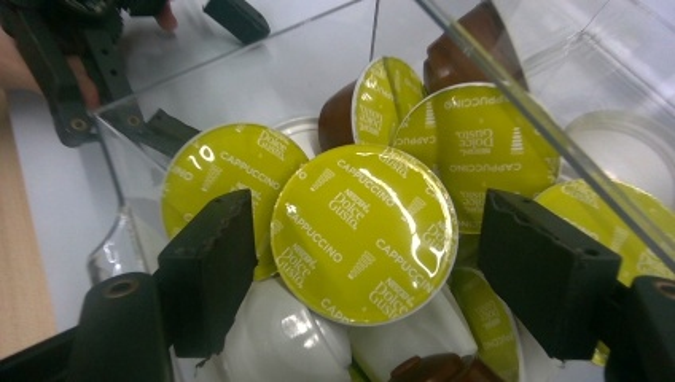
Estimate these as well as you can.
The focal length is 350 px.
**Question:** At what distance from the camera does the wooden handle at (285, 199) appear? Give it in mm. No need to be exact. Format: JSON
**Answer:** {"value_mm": null}

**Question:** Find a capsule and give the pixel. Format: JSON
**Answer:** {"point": [363, 234]}

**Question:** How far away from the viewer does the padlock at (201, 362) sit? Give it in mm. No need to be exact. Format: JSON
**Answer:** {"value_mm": null}

